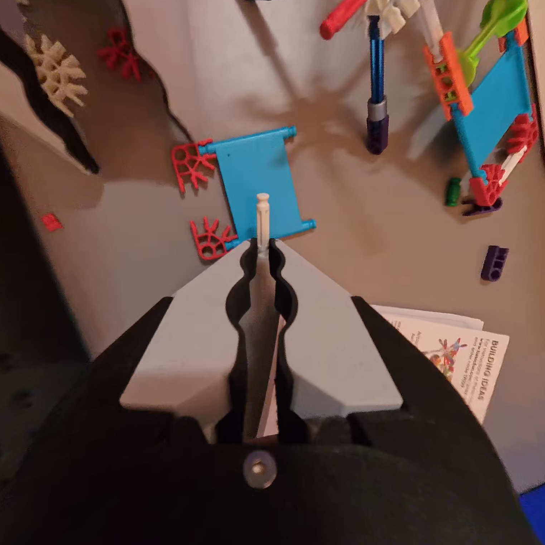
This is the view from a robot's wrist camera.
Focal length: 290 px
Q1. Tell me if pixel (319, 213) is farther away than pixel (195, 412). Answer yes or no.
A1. yes

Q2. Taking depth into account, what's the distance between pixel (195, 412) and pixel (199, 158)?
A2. 13.2 centimetres

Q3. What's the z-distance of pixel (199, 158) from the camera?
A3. 15.5 centimetres

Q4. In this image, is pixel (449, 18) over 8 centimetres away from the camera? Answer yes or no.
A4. yes

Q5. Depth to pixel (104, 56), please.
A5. 14.4 centimetres

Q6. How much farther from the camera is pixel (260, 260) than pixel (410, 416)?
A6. 10.9 centimetres

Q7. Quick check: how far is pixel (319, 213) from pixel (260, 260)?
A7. 4.6 centimetres

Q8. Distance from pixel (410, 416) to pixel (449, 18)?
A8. 22.3 centimetres

